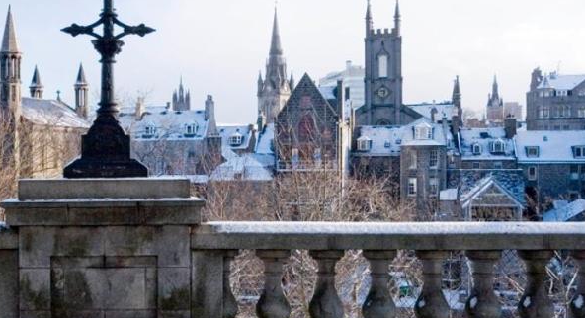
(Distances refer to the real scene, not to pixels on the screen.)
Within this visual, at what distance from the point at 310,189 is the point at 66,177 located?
23.2 m

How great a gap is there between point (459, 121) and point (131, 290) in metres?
63.5

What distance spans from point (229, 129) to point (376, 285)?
203 ft

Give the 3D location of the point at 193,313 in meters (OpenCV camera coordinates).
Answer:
(-0.62, 0.95, 4.16)

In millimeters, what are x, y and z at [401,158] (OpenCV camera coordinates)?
(8720, -103, 53404)

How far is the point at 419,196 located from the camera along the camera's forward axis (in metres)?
51.6

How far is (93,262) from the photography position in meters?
4.08

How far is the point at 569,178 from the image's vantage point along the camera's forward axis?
54.6 meters

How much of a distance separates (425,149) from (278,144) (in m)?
12.3

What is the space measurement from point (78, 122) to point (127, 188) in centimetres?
6223

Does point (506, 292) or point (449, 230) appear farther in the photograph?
point (506, 292)

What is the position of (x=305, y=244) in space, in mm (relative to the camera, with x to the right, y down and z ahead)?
(81, 530, 4206)

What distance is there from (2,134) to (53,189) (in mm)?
34278

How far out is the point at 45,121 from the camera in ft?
175

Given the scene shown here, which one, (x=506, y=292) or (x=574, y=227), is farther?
(x=506, y=292)

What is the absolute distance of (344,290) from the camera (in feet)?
68.4

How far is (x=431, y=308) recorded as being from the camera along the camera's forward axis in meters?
4.38

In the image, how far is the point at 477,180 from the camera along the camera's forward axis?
1967 inches

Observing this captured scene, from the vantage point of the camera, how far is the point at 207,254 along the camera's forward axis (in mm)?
4174

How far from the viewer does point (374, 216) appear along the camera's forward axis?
33.3 metres

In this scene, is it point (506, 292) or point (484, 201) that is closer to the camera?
point (506, 292)

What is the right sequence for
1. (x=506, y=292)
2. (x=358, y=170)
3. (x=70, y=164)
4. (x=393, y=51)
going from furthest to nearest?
(x=393, y=51) → (x=358, y=170) → (x=506, y=292) → (x=70, y=164)

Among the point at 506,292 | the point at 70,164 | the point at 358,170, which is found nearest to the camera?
the point at 70,164
